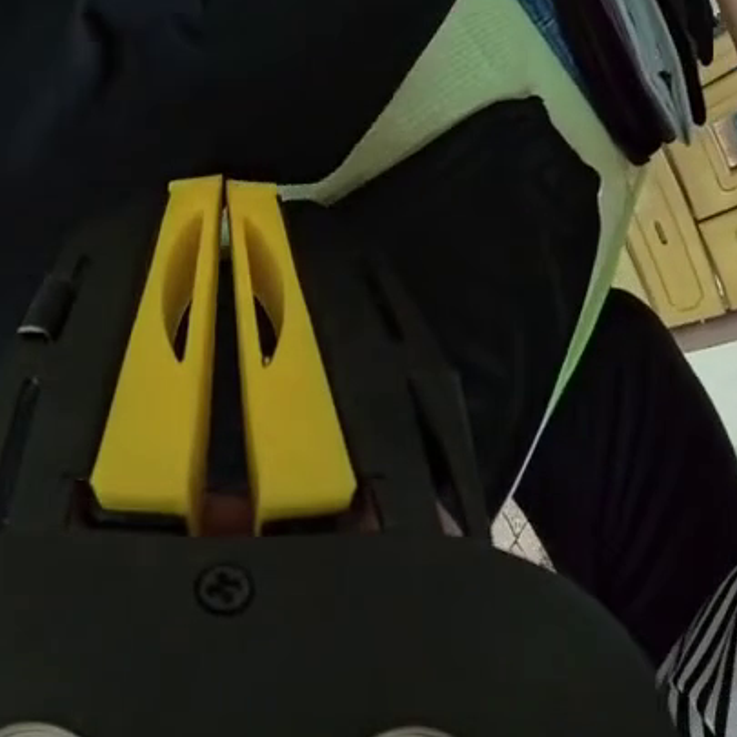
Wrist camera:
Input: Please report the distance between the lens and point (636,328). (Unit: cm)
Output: 56cm
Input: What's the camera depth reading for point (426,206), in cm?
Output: 38cm
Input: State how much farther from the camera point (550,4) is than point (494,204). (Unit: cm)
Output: 17cm
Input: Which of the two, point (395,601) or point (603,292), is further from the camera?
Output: Point (603,292)
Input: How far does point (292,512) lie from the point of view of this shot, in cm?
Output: 7cm
